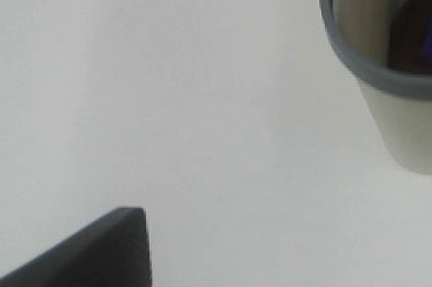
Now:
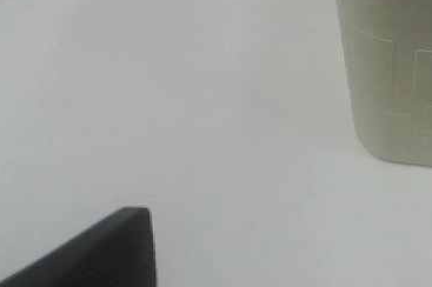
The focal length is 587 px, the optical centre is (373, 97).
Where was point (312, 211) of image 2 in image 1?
[351, 226]
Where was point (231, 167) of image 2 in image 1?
[272, 185]
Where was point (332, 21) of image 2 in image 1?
hidden
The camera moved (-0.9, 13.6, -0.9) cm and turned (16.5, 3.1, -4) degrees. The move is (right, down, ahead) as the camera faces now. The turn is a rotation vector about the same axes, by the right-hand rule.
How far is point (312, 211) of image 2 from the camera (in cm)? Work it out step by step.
Same point in image 1: (351, 226)
Lens distortion: small
Corrected for the turn = (351, 226) rotated by (-16.5, -3.1, 4) degrees = (298, 418)
Parallax in y = 418 − 211 = 207 px
Pixels from centre = 418 − 97 = 321 px
Depth = (focal length × move down − pixels from centre × move ahead) ÷ parallax = (587 × 13.6 − 321 × (-0.9)) ÷ 207 = (7983.2 − (-288.9)) ÷ 207 = 8272.1 ÷ 207 = 40.0 cm
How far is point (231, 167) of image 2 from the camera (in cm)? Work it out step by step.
Same point in image 1: (272, 185)
Lens distortion: small
Corrected for the turn = (272, 185) rotated by (-16.5, -3.1, 4) degrees = (215, 364)
Parallax in y = 364 − 167 = 197 px
Pixels from centre = 364 − 97 = 267 px
Depth = (focal length × move down − pixels from centre × move ahead) ÷ parallax = (587 × 13.6 − 267 × (-0.9)) ÷ 197 = (7983.2 − (-240.3)) ÷ 197 = 8223.5 ÷ 197 = 41.7 cm
